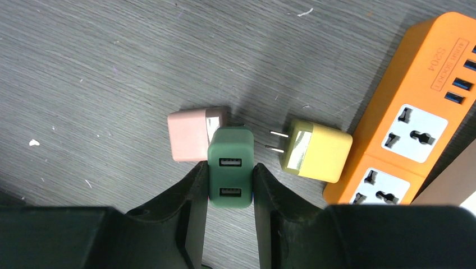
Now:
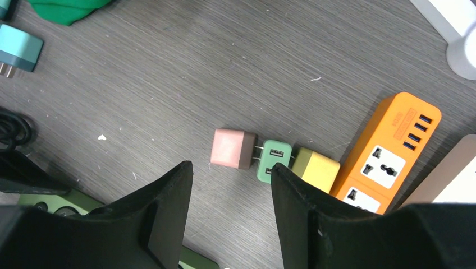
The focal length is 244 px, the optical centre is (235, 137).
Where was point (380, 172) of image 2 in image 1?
[411, 142]
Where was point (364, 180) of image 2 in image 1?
[387, 155]
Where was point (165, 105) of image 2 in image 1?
[101, 87]
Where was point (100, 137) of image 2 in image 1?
[31, 143]
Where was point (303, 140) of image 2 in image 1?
[297, 107]
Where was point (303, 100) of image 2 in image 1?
[291, 49]
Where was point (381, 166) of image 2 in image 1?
[412, 133]
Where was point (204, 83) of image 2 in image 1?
[145, 47]
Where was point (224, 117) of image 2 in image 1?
[184, 92]
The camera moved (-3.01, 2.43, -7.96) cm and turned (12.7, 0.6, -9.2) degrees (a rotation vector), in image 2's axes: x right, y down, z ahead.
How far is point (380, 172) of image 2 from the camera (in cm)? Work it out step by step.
In image 1: (411, 142)
Lens distortion: small
With the camera's turn undone = (411, 142) rotated by (-12.7, -0.6, 9.2) degrees = (407, 226)
Shift in y = 226 - 172 = 54 px
Pixels from centre = 226 - 137 = 89 px
Depth = (focal length * move down - pixels from centre * move ahead) / shift = (244 * 2.43 - 89 * (-7.96)) / 54 = (592.92 - (-708.44)) / 54 = 1301.36 / 54 = 24.1 cm
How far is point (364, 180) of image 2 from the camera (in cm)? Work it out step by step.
In image 1: (387, 155)
Lens distortion: small
With the camera's turn undone = (387, 155) rotated by (-12.7, -0.6, 9.2) degrees = (382, 236)
Shift in y = 236 - 180 = 56 px
Pixels from centre = 236 - 137 = 99 px
Depth = (focal length * move down - pixels from centre * move ahead) / shift = (244 * 2.43 - 99 * (-7.96)) / 56 = (592.92 - (-788.04)) / 56 = 1380.96 / 56 = 24.7 cm
